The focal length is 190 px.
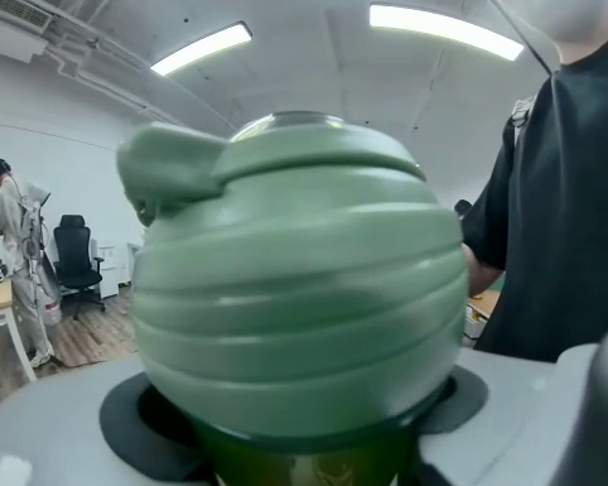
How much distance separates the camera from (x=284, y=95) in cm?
309.3

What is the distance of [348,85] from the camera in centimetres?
263.6

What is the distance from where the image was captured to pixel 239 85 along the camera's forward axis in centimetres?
276.1

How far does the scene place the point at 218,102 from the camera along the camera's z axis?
327.5 centimetres

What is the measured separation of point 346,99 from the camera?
3.037 meters

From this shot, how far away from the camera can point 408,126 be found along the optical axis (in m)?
3.480

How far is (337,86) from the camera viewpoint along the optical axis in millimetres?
2717

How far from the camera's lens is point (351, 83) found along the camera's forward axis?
8.524ft

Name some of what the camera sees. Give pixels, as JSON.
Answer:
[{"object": "ribbed pale green lid", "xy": [286, 284]}]
